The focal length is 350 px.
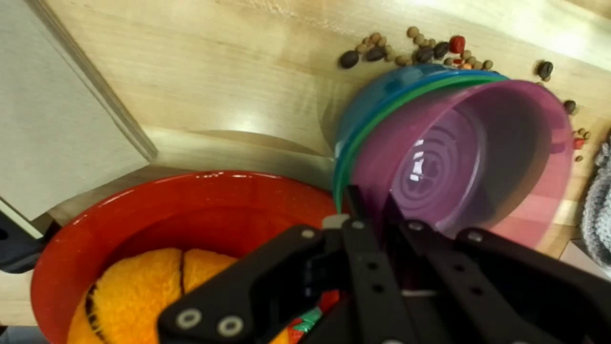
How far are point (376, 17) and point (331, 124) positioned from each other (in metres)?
0.066

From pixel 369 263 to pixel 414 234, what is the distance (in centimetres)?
3.3

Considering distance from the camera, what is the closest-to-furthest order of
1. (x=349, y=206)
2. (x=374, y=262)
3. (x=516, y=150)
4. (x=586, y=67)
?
(x=374, y=262) → (x=349, y=206) → (x=516, y=150) → (x=586, y=67)

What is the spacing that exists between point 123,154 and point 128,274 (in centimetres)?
7.0

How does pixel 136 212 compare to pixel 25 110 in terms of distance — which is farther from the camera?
pixel 136 212

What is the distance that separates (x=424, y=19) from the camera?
0.193m

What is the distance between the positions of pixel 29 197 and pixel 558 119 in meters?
0.277

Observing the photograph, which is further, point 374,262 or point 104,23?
point 104,23

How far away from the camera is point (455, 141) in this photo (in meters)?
0.206

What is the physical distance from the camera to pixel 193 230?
0.245 meters

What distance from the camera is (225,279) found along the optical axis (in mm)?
95

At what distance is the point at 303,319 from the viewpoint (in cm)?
29.0

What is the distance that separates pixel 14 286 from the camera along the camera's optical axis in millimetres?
252

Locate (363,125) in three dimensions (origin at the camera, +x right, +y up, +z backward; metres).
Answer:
(0.027, 0.022, -0.166)

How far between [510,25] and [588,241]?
0.755 feet

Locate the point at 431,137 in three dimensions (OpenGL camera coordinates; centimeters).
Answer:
(7.2, 2.0, -20.2)

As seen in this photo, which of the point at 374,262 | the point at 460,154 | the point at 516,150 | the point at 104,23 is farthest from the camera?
the point at 460,154

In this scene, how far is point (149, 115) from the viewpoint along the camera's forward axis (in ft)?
0.646

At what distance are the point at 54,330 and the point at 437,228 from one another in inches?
11.15

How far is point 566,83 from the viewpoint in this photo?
236 millimetres

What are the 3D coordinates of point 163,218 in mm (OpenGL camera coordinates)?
(-90, -29, -220)

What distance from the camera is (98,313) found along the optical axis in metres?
0.191

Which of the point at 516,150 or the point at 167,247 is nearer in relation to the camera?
the point at 516,150
